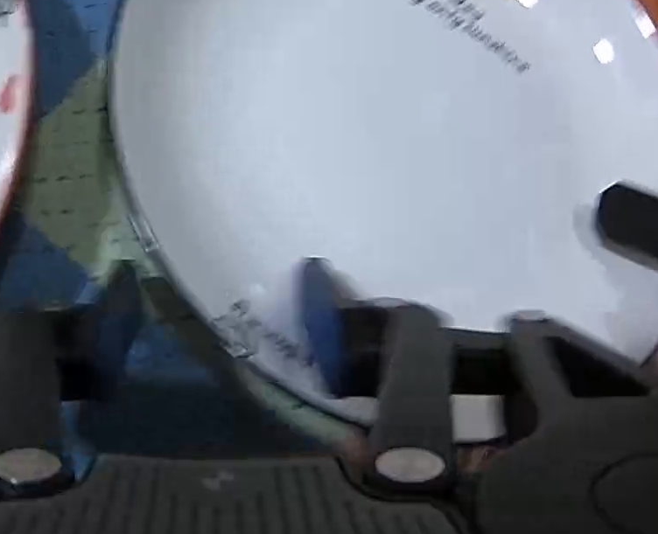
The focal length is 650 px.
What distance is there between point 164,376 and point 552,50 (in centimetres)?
17.6

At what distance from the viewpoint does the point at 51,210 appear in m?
0.173

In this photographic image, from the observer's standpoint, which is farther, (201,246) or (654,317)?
(654,317)

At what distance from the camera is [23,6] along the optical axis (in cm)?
15.0

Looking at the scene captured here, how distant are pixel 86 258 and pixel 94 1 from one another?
0.089m

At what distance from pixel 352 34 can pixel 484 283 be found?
91 mm

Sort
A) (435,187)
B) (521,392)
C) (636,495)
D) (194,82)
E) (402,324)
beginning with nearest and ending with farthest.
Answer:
(636,495) < (521,392) < (402,324) < (194,82) < (435,187)

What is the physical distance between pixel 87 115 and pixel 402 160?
0.098 metres

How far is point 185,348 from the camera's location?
0.176 meters

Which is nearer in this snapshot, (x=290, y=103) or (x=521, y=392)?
(x=521, y=392)

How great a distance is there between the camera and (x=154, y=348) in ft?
0.567

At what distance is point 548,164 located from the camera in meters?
0.216

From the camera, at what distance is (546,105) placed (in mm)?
221

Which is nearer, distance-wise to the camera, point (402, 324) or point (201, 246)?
point (402, 324)

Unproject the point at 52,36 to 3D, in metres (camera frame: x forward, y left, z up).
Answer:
(0.186, 0.088, 0.072)

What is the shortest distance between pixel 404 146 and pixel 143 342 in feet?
0.323

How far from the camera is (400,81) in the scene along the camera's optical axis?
0.680ft

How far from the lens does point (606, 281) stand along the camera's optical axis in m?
0.197

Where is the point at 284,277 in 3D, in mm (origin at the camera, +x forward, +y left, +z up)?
(176, 12, -3)

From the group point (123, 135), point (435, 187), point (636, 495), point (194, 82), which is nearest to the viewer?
point (636, 495)

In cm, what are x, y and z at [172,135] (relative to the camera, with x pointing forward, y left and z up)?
(17.3, 4.3, 3.6)

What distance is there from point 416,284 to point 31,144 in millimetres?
120

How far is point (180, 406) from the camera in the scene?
0.562ft
